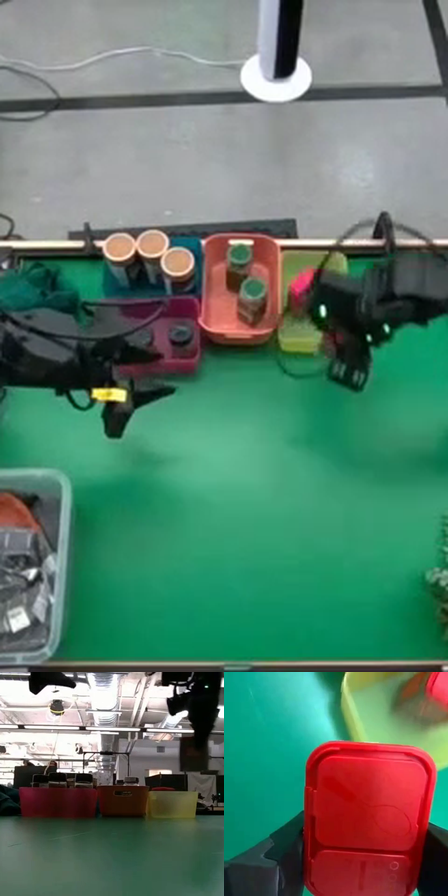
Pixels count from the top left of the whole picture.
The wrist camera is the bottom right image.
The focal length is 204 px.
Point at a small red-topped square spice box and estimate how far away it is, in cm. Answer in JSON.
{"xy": [368, 818], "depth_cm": 7.4}
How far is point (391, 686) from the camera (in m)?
0.252
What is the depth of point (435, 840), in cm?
7.4
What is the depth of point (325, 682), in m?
0.245
